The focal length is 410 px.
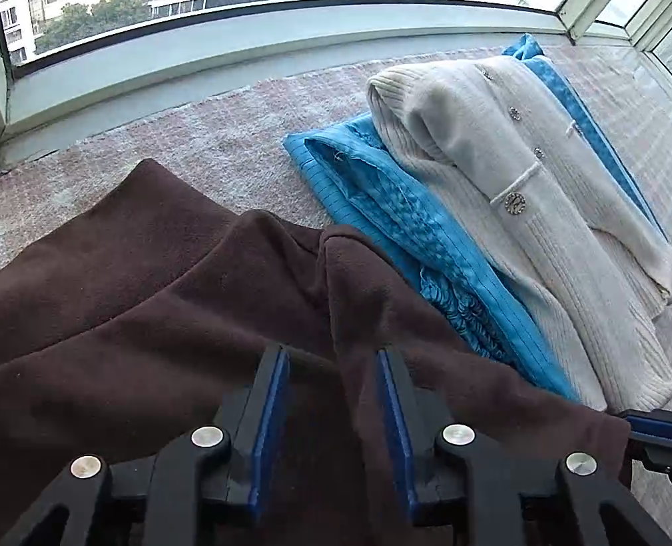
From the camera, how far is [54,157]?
188 mm

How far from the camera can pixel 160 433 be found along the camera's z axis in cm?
13.5

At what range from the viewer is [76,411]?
129 millimetres

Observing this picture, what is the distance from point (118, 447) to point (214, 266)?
8.4 centimetres

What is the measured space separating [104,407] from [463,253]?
0.529 feet

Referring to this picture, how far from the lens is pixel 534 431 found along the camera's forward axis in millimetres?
143

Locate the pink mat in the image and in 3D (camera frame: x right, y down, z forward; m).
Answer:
(220, 131), at (-0.070, -0.085, 0.230)

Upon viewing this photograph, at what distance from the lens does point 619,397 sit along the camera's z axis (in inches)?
6.94

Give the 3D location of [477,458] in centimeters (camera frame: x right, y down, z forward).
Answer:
(2.7, 3.6, 6.9)

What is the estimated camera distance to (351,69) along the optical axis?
11.58 inches

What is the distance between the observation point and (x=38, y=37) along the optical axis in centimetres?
19.2

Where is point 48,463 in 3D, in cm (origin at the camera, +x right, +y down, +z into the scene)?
(-11.0, 7.6, 11.7)

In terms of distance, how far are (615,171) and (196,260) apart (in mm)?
334

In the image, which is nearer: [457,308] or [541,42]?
[457,308]

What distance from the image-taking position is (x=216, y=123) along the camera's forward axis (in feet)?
0.759

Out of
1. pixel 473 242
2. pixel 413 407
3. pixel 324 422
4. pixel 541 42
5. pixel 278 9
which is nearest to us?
pixel 413 407

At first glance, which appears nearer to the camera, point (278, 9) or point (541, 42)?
point (278, 9)

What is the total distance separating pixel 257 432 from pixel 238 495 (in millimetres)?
17

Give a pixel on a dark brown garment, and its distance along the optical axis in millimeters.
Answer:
(127, 305), 151 millimeters
